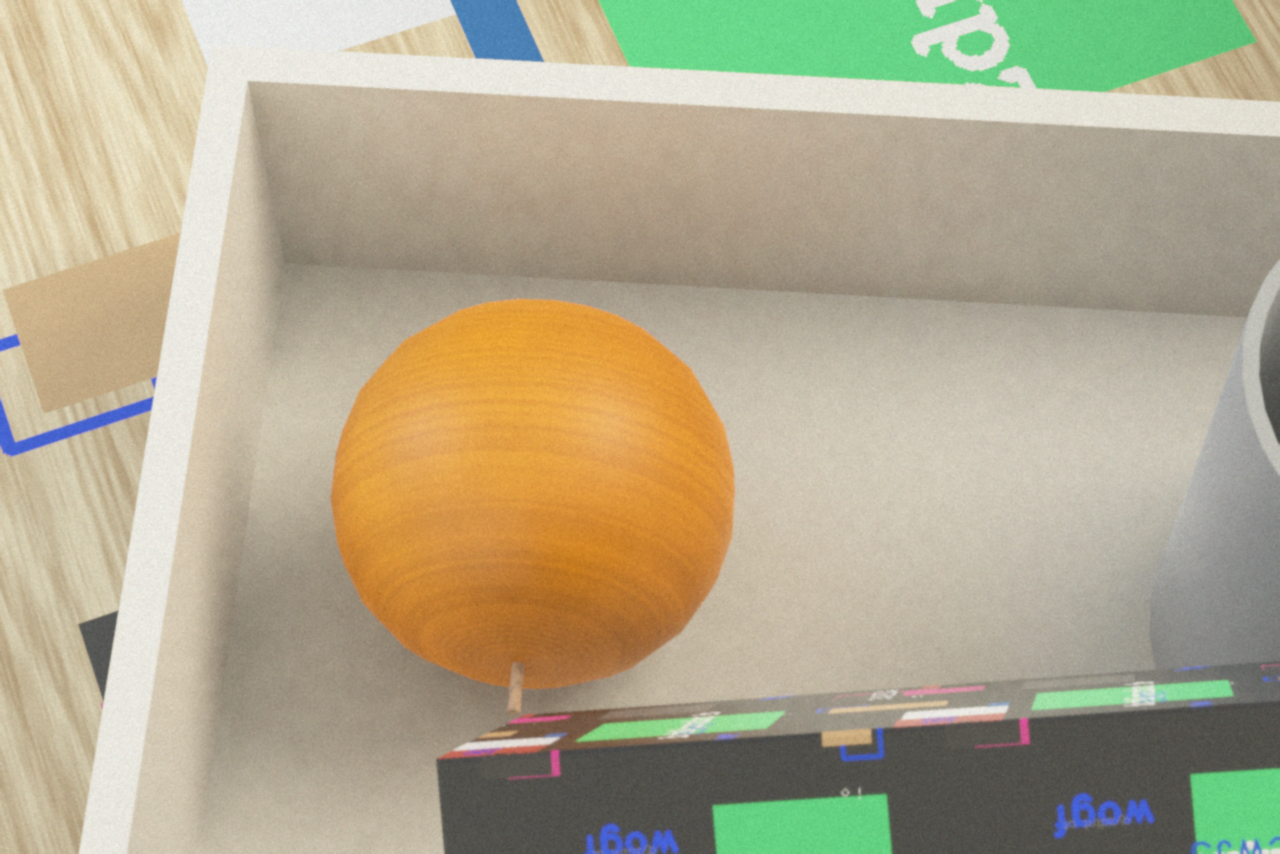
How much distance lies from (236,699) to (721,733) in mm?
176

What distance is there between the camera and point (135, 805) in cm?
53.5

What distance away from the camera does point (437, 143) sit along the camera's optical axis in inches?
24.63

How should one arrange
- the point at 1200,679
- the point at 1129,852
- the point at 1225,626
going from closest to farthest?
1. the point at 1129,852
2. the point at 1200,679
3. the point at 1225,626

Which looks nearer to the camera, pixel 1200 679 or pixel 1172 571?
pixel 1200 679

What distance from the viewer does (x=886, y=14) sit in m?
0.71

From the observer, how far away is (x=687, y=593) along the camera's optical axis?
22.86 inches

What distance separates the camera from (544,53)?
0.70m

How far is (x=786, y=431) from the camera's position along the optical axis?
2.140 feet

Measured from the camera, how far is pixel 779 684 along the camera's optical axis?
623mm

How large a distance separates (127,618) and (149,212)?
0.517ft

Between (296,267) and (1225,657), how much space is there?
0.23 metres

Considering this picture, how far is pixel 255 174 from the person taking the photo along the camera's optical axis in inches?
24.66

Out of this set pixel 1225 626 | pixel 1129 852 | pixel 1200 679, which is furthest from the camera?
pixel 1225 626

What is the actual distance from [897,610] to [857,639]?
0.01m

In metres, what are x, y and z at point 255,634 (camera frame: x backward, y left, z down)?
(-0.629, 0.082, 0.044)

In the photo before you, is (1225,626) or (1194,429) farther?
(1194,429)

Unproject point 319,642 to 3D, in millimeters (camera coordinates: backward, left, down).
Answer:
(-628, 68, 46)

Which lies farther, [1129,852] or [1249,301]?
[1249,301]

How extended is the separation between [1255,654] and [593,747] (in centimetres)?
16.0

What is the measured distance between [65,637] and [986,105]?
0.23 meters

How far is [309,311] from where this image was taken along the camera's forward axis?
66.7 centimetres

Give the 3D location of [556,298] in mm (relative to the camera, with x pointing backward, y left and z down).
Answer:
(-668, 19, -29)
